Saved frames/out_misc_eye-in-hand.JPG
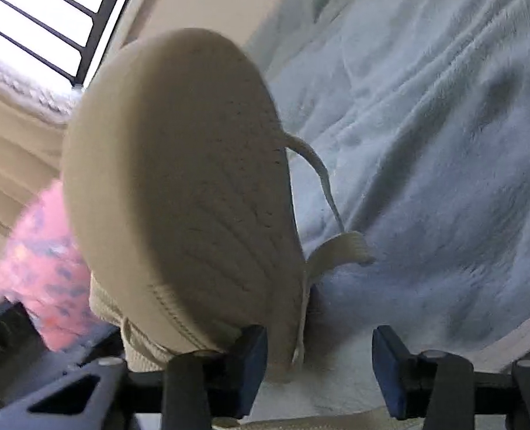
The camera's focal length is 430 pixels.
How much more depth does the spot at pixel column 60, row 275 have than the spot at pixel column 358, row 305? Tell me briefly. Estimated 51.5 cm.
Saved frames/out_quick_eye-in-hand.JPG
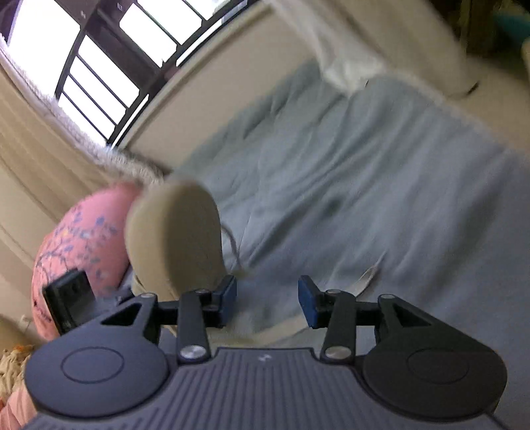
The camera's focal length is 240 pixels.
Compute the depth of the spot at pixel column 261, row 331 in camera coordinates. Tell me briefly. Somewhere near 24.1 cm.
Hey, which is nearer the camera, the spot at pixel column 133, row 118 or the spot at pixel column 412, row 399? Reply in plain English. The spot at pixel column 412, row 399, by the look of it.
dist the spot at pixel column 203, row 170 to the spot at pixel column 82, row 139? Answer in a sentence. I get 61.8 cm.
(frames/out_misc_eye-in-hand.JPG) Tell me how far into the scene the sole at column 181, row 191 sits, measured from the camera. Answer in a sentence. The depth is 12.2 cm.
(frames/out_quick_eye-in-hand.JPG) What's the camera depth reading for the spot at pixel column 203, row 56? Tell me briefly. Around 60.9 cm.
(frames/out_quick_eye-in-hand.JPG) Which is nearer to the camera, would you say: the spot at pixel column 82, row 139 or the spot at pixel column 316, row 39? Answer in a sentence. The spot at pixel column 316, row 39 is nearer the lens.
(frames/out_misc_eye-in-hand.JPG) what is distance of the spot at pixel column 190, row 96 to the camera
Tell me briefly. 12.2 cm, roughly.
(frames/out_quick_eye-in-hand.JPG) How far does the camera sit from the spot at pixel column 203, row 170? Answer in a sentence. I'd say 81.0 cm.
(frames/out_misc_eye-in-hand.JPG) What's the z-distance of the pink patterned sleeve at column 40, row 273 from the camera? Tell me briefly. Somewhere near 74.4 cm.
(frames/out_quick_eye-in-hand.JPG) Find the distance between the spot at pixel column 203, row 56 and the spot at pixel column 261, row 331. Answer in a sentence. I'd say 74.4 cm.
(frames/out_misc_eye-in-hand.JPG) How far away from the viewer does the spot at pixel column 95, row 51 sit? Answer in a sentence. That's 98.3 cm.
